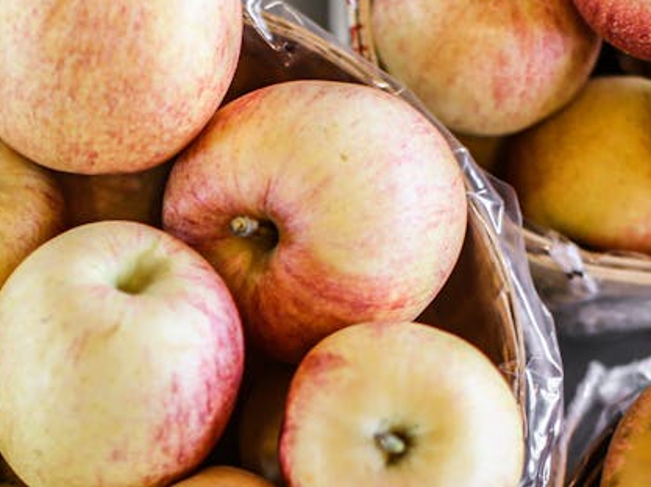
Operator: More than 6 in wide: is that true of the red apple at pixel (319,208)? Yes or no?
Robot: no
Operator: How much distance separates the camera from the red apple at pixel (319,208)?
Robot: roughly 44.9 cm
